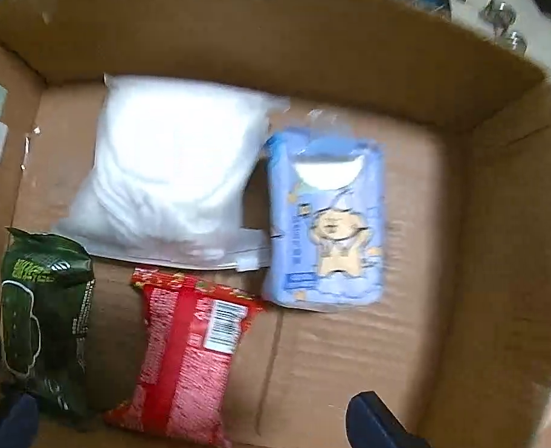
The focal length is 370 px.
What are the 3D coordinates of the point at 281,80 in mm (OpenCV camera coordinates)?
(8, -99, 246)

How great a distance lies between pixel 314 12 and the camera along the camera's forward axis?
7.62 inches

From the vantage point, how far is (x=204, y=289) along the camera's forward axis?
205mm

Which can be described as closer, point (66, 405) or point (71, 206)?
point (66, 405)

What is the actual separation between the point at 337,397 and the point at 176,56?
24.2 centimetres

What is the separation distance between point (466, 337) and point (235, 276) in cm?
15.3

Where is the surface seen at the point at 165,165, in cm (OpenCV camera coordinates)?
(-5.4, -3.0, 18.0)

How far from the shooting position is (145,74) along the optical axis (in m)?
0.241

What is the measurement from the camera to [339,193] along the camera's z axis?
209 mm

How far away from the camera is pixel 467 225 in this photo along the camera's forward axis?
23.8 centimetres

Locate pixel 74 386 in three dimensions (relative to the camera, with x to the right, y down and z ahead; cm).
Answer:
(-11.8, 9.6, 18.3)

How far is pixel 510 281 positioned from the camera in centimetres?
18.2

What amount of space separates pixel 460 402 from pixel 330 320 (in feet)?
0.332

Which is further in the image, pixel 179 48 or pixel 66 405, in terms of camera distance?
pixel 179 48

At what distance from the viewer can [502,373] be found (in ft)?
0.549

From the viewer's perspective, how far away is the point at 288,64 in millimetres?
232

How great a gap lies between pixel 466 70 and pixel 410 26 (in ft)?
0.171

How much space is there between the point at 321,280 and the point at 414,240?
8.1cm

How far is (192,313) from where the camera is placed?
199 millimetres

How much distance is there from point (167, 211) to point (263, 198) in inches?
2.64
